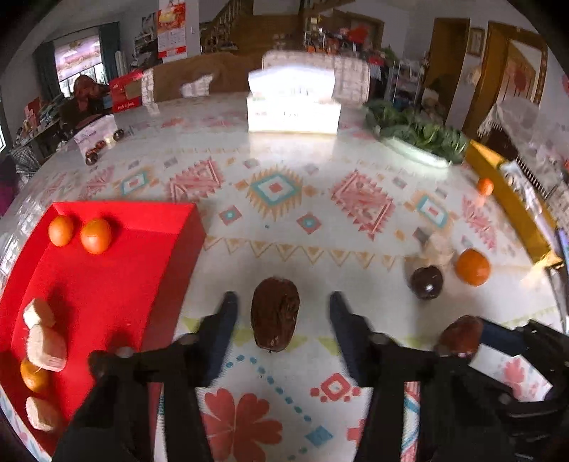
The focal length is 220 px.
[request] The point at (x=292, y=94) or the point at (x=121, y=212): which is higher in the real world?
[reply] point at (x=292, y=94)
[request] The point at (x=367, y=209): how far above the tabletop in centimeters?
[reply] 0.0
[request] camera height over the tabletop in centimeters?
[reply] 13.8
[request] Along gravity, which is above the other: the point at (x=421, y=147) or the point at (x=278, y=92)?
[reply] point at (x=278, y=92)
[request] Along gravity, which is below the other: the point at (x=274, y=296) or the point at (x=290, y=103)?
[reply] point at (x=274, y=296)
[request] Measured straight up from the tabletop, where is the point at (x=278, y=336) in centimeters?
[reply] 2.0
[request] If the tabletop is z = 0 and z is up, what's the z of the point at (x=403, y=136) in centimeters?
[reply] 3.0
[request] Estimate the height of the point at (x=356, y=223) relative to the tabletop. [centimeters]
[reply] 0.0
